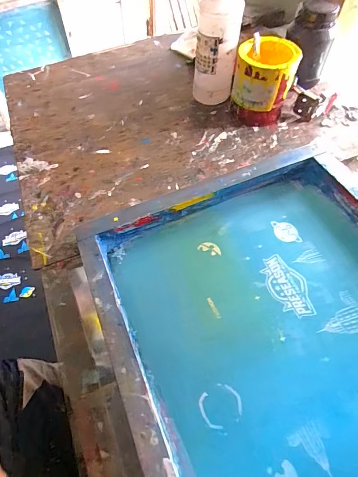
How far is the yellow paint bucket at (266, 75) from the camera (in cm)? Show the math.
Opposite edges: (265, 35), (265, 126)
Real span: about 18.4 cm
Apparent span = 126 - 35 = 91 px
Focal length: about 330 px
Depth = focal length * real span / apparent span = 330 * 18.4 / 91 = 66.7 cm
